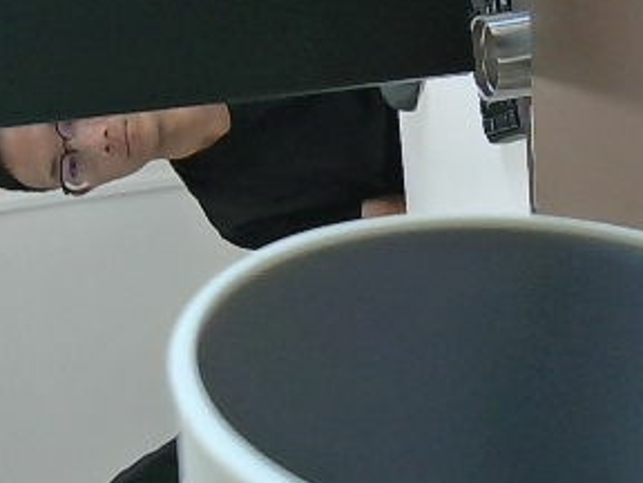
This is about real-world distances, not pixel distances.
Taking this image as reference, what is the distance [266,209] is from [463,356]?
138.4cm

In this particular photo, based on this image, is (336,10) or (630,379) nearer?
(630,379)

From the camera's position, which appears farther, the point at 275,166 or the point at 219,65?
the point at 275,166

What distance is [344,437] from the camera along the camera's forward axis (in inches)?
5.74

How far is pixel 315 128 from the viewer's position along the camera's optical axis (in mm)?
1484

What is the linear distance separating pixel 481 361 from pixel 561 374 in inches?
0.46

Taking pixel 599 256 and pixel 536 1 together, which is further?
pixel 536 1

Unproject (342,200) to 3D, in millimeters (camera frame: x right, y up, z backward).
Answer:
(32, 61, -1524)

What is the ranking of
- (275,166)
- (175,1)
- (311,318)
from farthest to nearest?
1. (275,166)
2. (175,1)
3. (311,318)

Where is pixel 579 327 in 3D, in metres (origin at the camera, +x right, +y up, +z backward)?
(0.037, -0.012, -0.145)

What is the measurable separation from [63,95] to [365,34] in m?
0.185

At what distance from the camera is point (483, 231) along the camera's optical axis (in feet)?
0.476

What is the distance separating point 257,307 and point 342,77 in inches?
20.62

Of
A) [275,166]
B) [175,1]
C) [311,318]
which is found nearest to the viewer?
[311,318]

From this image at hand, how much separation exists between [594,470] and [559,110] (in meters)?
0.503

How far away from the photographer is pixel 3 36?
60.1 cm

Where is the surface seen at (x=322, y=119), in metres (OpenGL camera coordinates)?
(0.002, 0.173, -1.480)

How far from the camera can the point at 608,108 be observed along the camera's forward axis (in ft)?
1.842

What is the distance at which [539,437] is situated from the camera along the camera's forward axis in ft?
0.490

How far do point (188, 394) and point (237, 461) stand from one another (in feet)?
0.046

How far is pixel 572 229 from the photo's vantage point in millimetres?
148

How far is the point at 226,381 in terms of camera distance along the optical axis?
127mm

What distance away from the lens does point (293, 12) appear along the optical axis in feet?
2.101
